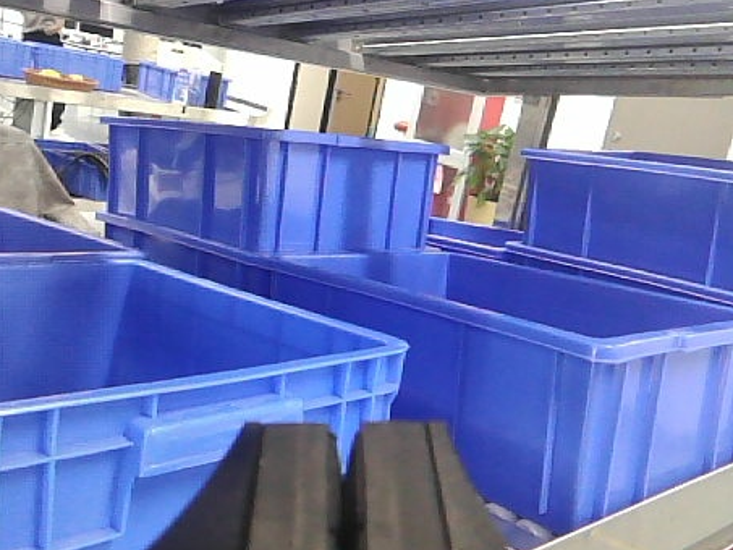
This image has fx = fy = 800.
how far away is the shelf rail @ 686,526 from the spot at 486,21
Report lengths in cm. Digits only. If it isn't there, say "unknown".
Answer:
63.6
